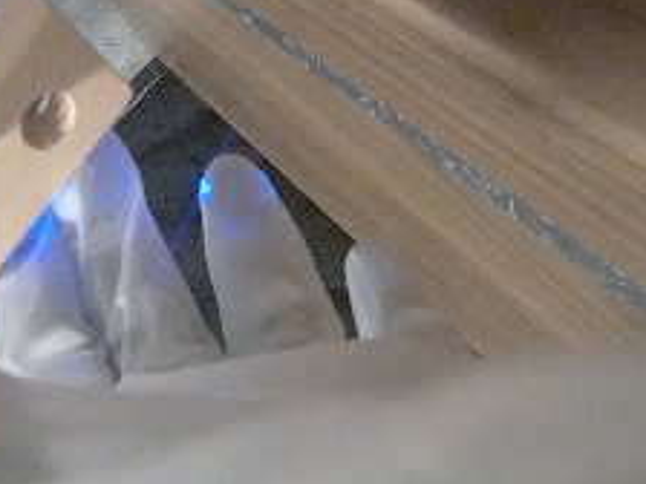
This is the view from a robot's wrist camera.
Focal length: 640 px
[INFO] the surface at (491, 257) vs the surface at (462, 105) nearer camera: the surface at (462, 105)
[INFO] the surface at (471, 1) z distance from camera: 22.0 centimetres
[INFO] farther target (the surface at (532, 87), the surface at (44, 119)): the surface at (532, 87)
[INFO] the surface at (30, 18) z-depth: 11.6 centimetres
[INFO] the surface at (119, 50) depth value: 79.0 centimetres
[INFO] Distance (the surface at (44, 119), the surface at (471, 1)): 14.3 centimetres
